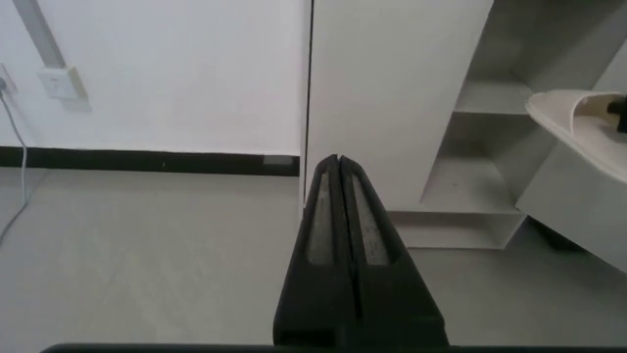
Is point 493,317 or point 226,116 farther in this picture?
point 226,116

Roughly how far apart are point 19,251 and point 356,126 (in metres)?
0.751

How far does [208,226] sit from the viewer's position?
2.405ft

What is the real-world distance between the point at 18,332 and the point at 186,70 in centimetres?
58.4

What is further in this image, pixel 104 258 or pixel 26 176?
pixel 26 176

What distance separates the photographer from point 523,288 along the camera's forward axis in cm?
66.9

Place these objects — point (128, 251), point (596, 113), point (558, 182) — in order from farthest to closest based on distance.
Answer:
point (128, 251) → point (558, 182) → point (596, 113)

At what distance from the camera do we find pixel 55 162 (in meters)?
0.822

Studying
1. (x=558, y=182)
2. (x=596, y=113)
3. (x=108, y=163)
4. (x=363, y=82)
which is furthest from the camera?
(x=108, y=163)

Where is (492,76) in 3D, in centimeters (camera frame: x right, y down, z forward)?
(38.3, -21.8, 66.9)

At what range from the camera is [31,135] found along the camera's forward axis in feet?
2.571

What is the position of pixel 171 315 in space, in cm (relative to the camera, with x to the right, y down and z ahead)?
(-25.9, 25.1, 58.7)

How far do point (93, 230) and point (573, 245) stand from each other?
3.674 ft

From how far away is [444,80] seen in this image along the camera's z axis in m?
0.461

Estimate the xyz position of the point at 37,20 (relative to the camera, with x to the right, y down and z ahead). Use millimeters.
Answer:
(-539, -314, 621)

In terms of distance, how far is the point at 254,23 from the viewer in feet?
2.096

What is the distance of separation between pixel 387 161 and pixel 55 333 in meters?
0.663

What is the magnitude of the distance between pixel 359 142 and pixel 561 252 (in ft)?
1.965

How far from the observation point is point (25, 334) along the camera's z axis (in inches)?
21.93

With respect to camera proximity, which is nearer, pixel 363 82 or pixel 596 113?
pixel 596 113

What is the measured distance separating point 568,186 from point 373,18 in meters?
0.453

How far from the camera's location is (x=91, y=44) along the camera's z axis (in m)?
0.659

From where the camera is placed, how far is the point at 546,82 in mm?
589
